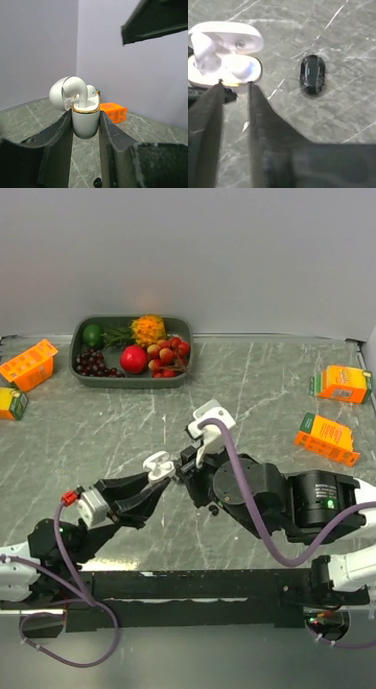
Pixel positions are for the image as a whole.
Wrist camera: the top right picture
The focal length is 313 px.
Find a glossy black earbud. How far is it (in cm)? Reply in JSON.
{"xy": [311, 74], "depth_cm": 49.7}
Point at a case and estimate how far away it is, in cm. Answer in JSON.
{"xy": [222, 60], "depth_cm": 21.5}
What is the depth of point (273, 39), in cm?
55.2
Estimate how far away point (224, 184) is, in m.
0.47
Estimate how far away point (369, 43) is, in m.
0.54
